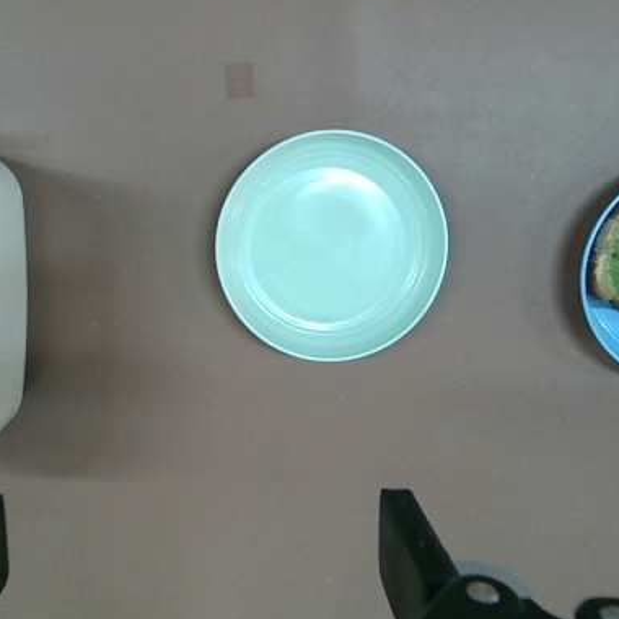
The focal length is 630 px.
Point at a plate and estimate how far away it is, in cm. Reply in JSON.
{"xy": [331, 227], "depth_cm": 55.3}
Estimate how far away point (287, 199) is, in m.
0.547
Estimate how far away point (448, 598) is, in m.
0.105
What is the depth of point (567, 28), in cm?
54.3
